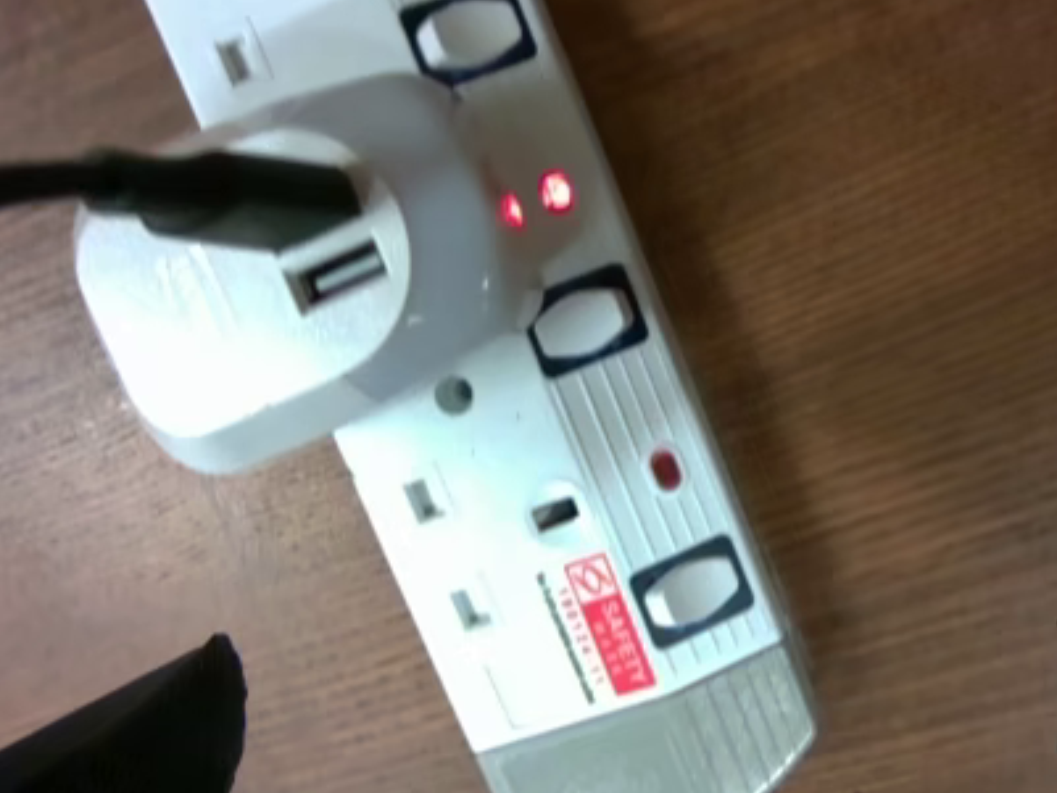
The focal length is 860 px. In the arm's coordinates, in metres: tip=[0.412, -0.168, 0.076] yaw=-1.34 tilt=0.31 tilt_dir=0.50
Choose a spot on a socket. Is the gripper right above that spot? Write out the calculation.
Socket: at (586, 385)
Spot straight below the gripper: (687, 525)
Gap right in the image: about -0.020 m
Gap up in the image: about 0.026 m
Image right, in the arm's axes = (cos(yaw), sin(yaw)) = (cos(-1.34), sin(-1.34)) = (0.229, -0.973)
Image up, in the arm's axes = (-sin(yaw), cos(yaw)) = (0.973, 0.229)
Move = gap right * image right + gap up * image up = -0.020 * (0.229, -0.973) + 0.026 * (0.973, 0.229) = (0.021, 0.025) m
Goal = tip + move = (0.412, -0.168) + (0.021, 0.025) = (0.433, -0.143) m
Distance to move = sqrt(0.021^2 + 0.025^2) = 0.033 m
Lined up (within 0.02 m)? 0.033 >= 0.02, so no
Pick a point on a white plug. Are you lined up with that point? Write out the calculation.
White plug: at (299, 280)
Spot straight below the gripper: (687, 525)
Gap right in the image: about -0.055 m
Gap up in the image: about 0.046 m
Image right, in the arm's axes = (cos(yaw), sin(yaw)) = (cos(-1.34), sin(-1.34)) = (0.229, -0.973)
Image up, in the arm's axes = (-sin(yaw), cos(yaw)) = (0.973, 0.229)
Move = gap right * image right + gap up * image up = -0.055 * (0.229, -0.973) + 0.046 * (0.973, 0.229) = (0.032, 0.064) m
Goal = tip + move = (0.412, -0.168) + (0.032, 0.064) = (0.444, -0.104) m
Distance to move = sqrt(0.032^2 + 0.064^2) = 0.072 m
Lined up (within 0.02 m)? 0.072 >= 0.02, so no
